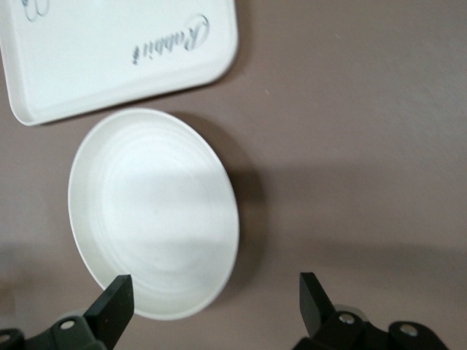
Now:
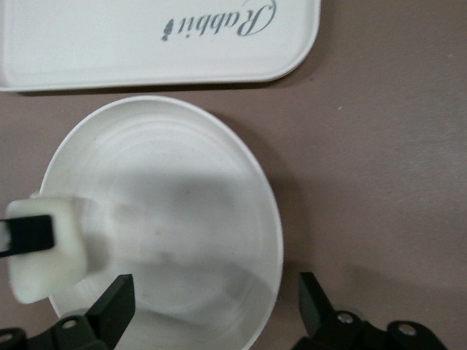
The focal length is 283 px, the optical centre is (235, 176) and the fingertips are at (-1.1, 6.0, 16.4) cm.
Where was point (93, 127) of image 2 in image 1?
[95, 141]
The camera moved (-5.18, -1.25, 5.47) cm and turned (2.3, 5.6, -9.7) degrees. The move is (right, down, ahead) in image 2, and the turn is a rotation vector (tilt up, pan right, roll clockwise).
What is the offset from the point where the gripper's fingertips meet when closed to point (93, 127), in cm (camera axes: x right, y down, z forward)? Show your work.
Match in image 1: (95, 141)
Lens distortion: small
Without the rotation = (95, 141) rotated by (-2.3, -5.6, 9.7) degrees = (67, 124)
Parallax in x = 67 − 93 = -26 px
Pixels from centre = 67 − 235 = -168 px
Depth = (focal length × move right − pixels from centre × move ahead) / parallax = (283 × (-5.18) − (-168) × 5.47) / (-26) = (-1465.94 − (-918.96)) / (-26) = -546.98 / (-26) = 21.0 cm
Right of the camera = (x − centre x) × depth / focal length = (93 − 235) × 21.0 / 283 = -10.5 cm
Down from the camera = (y − centre y) × depth / focal length = (127 − 176) × 21.0 / 283 = -3.6 cm
Offset = (right, down, depth) − fingertips = (-10.5, -3.6, 21.0) − (-1.1, 6.0, 16.4) = (-9.4, -9.6, 4.6) cm
Would the fingertips close on that exact spot? no
